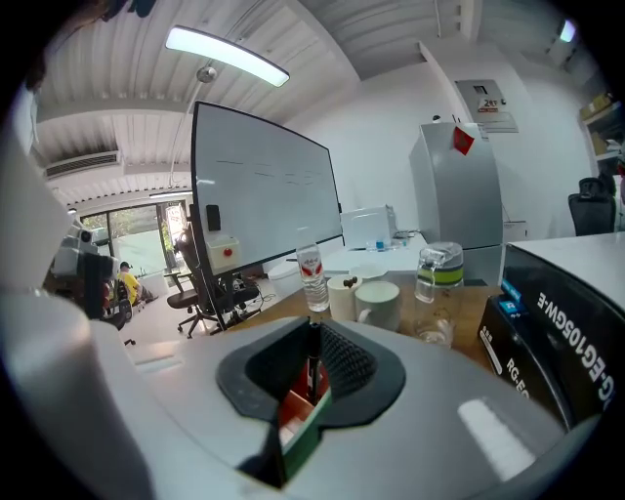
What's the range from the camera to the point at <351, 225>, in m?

Somewhere near 0.934 m.

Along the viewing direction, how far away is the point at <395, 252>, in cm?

Somewhere near 71.3 cm.

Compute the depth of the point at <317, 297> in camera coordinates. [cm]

The camera is 38.4 cm from the point at <317, 297>.

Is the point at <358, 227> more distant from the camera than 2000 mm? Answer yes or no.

no

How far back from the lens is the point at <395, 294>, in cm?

Close to 23.0 cm.

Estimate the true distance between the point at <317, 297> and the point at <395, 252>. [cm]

53.8 cm

